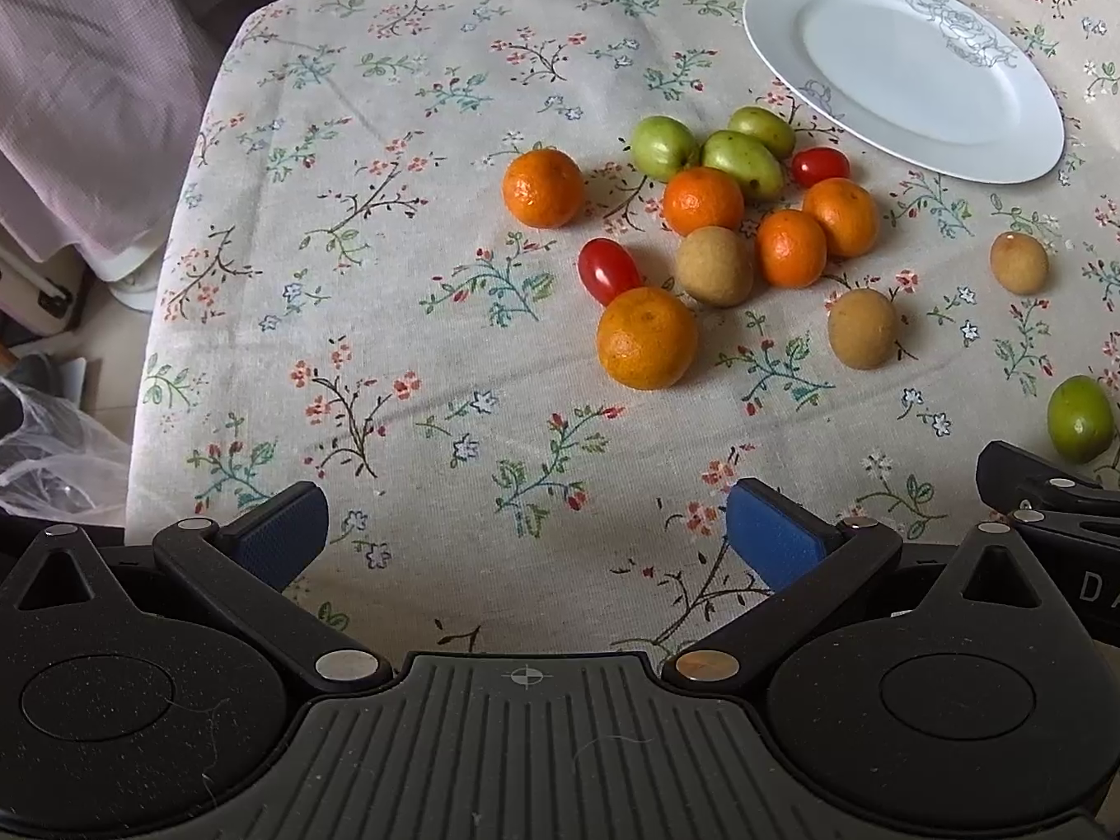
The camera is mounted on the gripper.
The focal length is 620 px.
(1) Moving the white plate at pixel (900, 63) away from the photo's centre by pushing: which side is the pusher on, left or right?
Solution: Left.
(2) Suppose the arm on whichever side of the frame is closer handles the flowered cloth at pixel (360, 328). Is that the left-side arm?
Solution: Yes.
